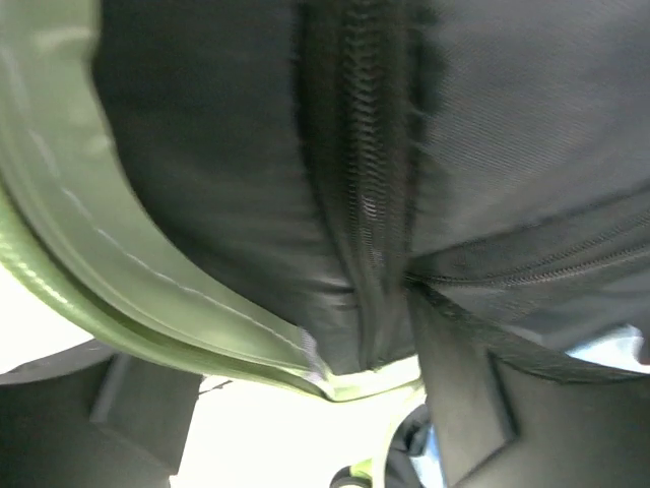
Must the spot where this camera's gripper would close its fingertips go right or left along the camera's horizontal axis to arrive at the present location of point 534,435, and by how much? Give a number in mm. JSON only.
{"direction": "right", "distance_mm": 44}

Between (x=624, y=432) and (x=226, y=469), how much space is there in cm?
43.8

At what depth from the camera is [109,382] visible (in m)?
0.09

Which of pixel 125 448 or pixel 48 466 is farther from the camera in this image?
pixel 125 448

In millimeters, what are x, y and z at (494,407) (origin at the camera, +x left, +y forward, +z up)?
(-37, 89, -35)

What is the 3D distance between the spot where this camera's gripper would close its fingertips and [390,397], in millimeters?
208

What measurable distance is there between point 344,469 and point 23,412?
376mm

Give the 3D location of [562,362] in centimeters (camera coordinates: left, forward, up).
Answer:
(-4.6, 7.8, -2.2)

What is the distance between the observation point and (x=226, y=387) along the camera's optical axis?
44.6 centimetres

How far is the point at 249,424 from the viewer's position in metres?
0.43

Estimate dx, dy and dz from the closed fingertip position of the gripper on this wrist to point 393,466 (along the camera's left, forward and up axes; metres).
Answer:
(-0.061, 0.183, -0.166)

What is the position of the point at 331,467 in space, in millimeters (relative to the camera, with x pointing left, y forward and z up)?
(-4, 401, -221)

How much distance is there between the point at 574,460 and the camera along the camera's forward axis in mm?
64

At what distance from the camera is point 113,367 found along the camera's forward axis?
8.8 centimetres

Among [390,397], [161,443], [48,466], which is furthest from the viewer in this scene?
[390,397]

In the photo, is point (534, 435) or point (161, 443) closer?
point (534, 435)

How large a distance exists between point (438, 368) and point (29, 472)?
0.359 ft

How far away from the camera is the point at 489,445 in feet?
0.30

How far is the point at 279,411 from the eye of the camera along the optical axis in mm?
432

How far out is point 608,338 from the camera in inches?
12.59

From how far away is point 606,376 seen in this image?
6.4 cm

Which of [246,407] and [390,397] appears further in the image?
[246,407]

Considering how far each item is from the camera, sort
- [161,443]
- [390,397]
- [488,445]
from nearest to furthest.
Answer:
[488,445]
[161,443]
[390,397]

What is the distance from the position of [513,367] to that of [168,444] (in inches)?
3.94

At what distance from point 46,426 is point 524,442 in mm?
86

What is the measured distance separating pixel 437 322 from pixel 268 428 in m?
0.35

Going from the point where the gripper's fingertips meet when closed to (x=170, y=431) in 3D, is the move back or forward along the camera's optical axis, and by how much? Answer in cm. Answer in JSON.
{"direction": "back", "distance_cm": 3.0}
